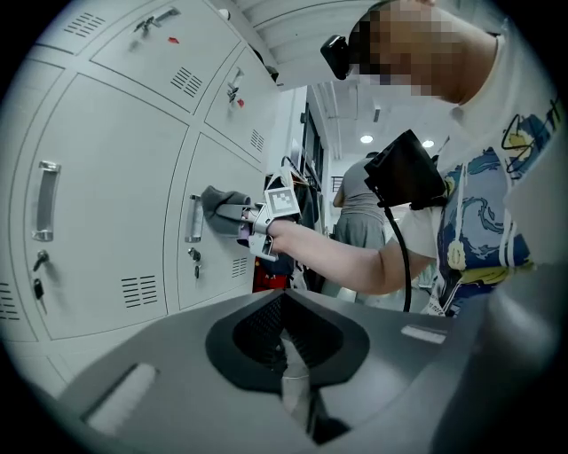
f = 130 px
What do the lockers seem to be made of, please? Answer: They seem to be made of painted metal.
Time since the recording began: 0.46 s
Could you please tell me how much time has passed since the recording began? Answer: 0.46 s
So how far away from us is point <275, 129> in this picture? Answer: roughly 134.5cm
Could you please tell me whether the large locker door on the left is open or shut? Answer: The large locker door on the left is shut.
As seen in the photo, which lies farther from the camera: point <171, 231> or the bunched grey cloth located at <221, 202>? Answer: the bunched grey cloth located at <221, 202>
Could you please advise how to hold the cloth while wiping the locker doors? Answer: Keep a firm but gentle grip on the cloth and wipe around the handles and keys without snagging them.
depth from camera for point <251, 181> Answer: roughly 43.9cm
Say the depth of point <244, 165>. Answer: roughly 39.8cm
